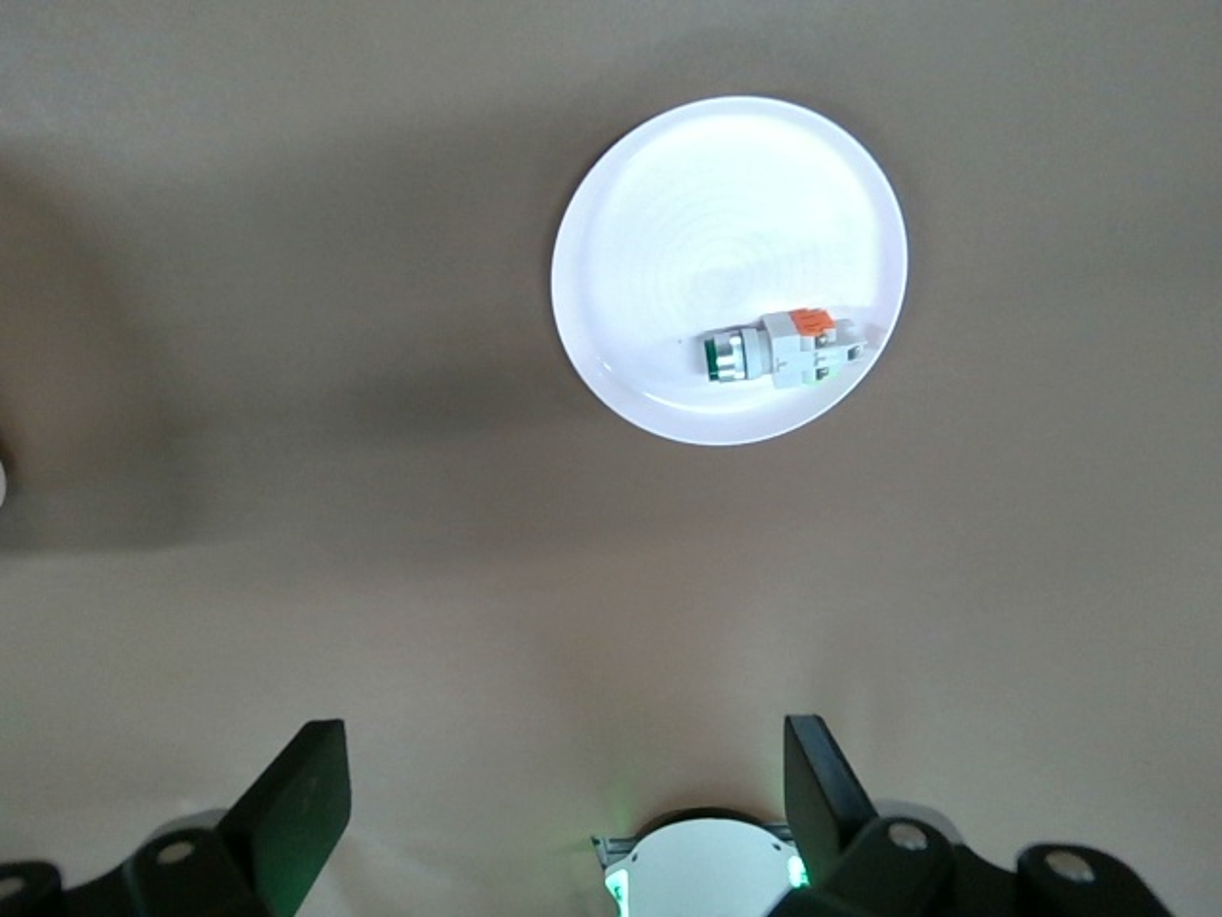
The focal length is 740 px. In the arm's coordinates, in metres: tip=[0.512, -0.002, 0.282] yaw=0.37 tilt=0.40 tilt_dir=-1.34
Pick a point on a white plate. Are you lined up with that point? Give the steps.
White plate: pixel (736, 209)
Where the gripper would land: (619, 318)
Error right in the image ≈ 0.059 m
Error up in the image ≈ 0.059 m
Image right, in the arm's axes = (cos(yaw), sin(yaw)) = (cos(0.37), sin(0.37)) = (0.932, 0.362)
Image up, in the arm's axes = (-sin(yaw), cos(yaw)) = (-0.362, 0.932)
Move = error right · image right + error up · image up = 0.059 · (0.932, 0.362) + 0.059 · (-0.362, 0.932) = (0.034, 0.076) m
Target = tip + move = (0.512, -0.002) + (0.034, 0.076) = (0.546, 0.074) m
Length of the move = √(0.034² + 0.076²) = 0.083 m
Lined up (within 0.02 m)? 0.083 ≥ 0.02, so no
